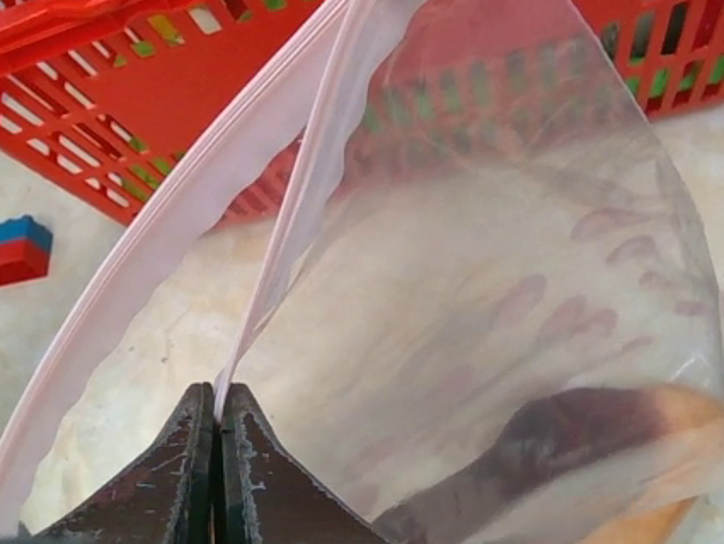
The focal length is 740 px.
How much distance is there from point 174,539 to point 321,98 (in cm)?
8.3

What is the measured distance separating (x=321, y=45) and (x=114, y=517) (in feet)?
0.277

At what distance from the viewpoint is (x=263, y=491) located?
89 mm

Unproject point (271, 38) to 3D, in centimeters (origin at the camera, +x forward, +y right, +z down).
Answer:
(34.0, -4.2, -10.7)

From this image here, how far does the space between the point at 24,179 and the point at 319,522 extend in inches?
23.65

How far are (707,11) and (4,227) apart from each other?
1.555 feet

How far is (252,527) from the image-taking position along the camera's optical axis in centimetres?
7.7

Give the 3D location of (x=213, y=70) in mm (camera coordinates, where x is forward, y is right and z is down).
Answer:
(352, -72, -97)

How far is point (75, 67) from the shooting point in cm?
33.5

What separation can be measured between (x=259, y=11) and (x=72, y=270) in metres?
0.306

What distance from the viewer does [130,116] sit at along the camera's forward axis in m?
0.375

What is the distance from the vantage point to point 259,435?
0.111 metres

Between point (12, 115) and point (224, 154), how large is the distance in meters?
0.276

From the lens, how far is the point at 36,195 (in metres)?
0.587

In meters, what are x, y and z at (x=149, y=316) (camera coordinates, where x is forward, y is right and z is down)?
(0.504, -0.150, 0.031)

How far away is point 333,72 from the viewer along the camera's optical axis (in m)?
0.129

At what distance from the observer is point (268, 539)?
0.073 m

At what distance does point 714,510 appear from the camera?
1.214 ft
